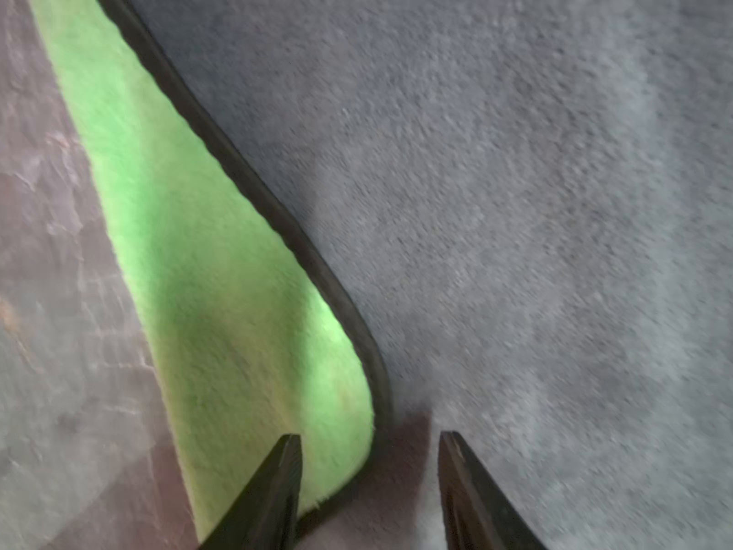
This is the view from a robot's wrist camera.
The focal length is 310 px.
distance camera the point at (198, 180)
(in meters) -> ~0.111 m
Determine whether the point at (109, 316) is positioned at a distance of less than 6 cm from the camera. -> no
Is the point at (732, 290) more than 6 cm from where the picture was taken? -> yes
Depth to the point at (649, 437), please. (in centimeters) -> ~10.1 cm
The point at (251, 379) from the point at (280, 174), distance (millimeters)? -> ~75 mm
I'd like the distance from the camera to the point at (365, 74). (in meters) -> ~0.094 m
